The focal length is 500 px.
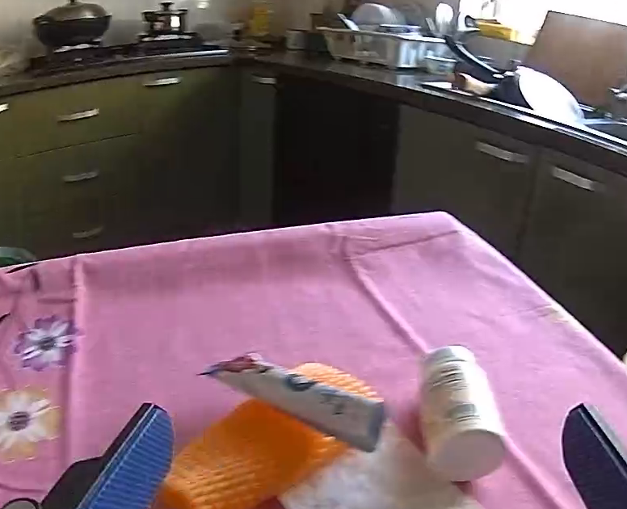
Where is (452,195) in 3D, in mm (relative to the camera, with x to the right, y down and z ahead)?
(320, -140, 1117)

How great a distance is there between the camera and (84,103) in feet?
5.079

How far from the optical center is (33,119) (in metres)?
1.461

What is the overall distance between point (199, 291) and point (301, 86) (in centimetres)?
120.1

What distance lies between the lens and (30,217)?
1576mm

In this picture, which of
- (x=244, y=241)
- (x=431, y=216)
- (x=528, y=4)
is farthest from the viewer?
(x=528, y=4)

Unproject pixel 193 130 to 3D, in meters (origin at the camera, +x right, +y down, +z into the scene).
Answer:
(-0.463, -0.472, 1.827)

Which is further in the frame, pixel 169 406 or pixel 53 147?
pixel 53 147

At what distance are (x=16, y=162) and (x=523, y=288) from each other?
163.8cm

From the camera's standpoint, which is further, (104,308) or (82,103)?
(82,103)

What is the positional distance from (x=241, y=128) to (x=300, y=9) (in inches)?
27.58

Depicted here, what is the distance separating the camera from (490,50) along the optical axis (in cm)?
148.0

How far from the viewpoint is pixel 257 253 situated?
48.4cm

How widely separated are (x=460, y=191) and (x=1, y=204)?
1.491 metres

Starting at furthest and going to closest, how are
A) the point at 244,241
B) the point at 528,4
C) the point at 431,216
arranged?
the point at 528,4 > the point at 431,216 > the point at 244,241

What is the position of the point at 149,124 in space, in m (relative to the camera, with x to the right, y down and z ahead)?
(-0.606, -0.478, 1.719)

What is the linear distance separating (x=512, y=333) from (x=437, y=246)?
14.6cm

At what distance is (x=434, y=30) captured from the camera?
1.551m

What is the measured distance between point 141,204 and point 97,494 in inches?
73.29

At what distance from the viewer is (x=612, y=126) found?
104.1 cm

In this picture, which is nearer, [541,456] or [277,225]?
[541,456]

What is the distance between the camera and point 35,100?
4.735 ft

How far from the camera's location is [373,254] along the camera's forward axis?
1.667 feet
